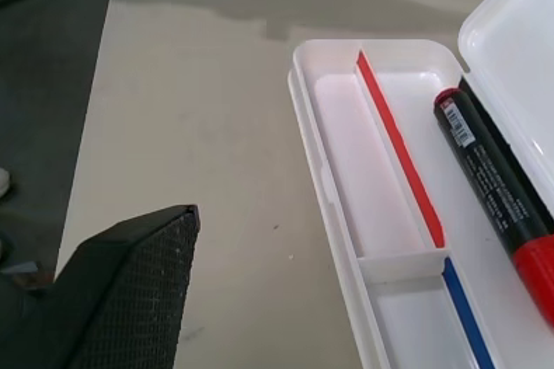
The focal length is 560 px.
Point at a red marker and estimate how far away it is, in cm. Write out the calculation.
Pixel: (505, 190)
Edge pixels: (491, 221), (529, 200)
Size in pixels = sqrt((529 - 491)^2 + (221 - 200)^2) = 43 px
Actual size: about 1.7 cm
Distance = focal length * actual size / size in pixels = 560 * 1.7 / 43 = 22.1 cm
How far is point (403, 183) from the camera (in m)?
0.242
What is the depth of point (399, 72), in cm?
29.9
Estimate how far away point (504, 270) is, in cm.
22.0
